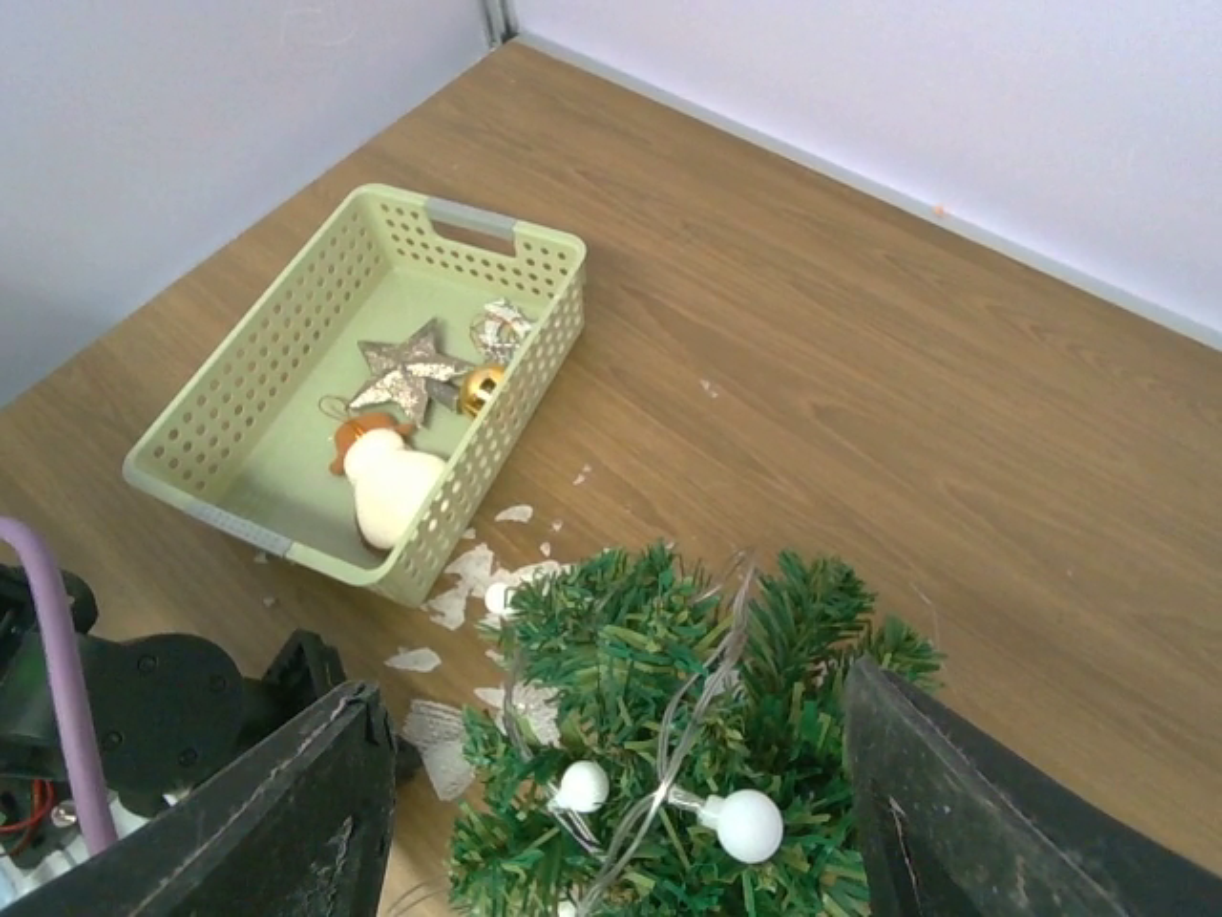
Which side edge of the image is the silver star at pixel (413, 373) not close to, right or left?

Right

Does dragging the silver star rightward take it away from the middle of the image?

No

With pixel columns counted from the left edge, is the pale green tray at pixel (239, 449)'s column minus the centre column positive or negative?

Negative

